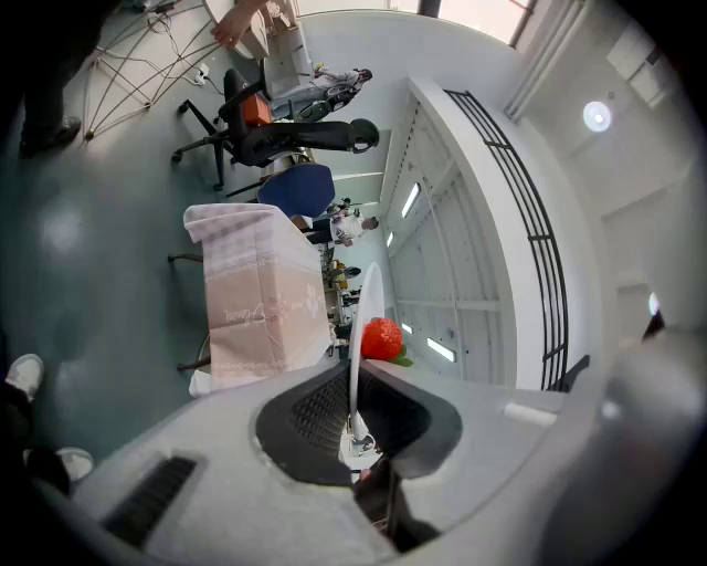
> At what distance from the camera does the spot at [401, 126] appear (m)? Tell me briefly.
About 2.73 m.
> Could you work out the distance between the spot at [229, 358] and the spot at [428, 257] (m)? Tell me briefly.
approx 3.88 m
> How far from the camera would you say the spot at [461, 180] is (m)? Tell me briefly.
The depth is 1.96 m.
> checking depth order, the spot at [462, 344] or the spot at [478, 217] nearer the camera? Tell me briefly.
The spot at [478, 217] sits closer.
